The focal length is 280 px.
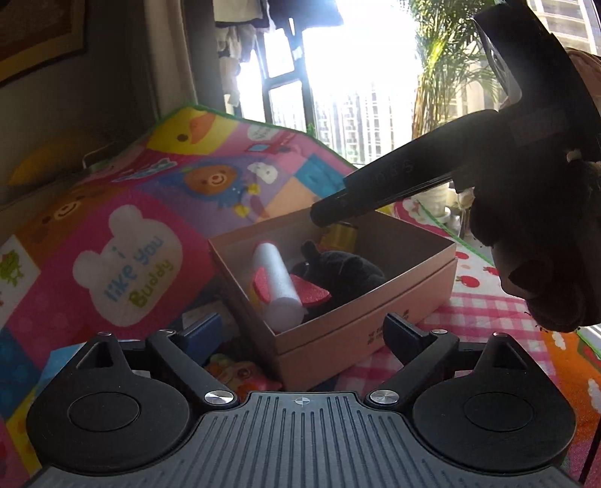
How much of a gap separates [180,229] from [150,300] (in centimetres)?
10.7

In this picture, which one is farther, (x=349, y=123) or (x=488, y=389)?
(x=349, y=123)

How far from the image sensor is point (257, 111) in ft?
9.903

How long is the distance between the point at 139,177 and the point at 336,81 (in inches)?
91.18

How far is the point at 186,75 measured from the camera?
551mm

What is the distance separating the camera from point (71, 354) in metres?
0.181

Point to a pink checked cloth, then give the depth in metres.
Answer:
[488, 311], 0.243 metres

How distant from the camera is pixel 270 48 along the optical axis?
2449mm

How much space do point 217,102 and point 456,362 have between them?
106.6cm

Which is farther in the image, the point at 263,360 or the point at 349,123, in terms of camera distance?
the point at 349,123

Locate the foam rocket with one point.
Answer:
(276, 285)

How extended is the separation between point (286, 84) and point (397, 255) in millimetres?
2797

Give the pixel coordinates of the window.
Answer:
[360,56]

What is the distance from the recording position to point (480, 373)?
64 mm

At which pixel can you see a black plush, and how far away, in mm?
(342, 270), 224 mm

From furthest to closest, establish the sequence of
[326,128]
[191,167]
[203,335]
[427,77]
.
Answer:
[326,128] > [427,77] > [191,167] > [203,335]

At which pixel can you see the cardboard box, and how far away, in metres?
[338, 327], 0.191 metres

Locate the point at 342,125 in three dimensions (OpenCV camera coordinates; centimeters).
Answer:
(37.7, -114.2, 241.4)

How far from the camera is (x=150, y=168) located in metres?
0.504

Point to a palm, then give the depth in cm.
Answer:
[443,75], 124.0 cm

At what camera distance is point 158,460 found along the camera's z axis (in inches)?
1.49

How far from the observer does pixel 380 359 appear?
218mm

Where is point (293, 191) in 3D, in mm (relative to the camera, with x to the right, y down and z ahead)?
(-14, -99, 480)
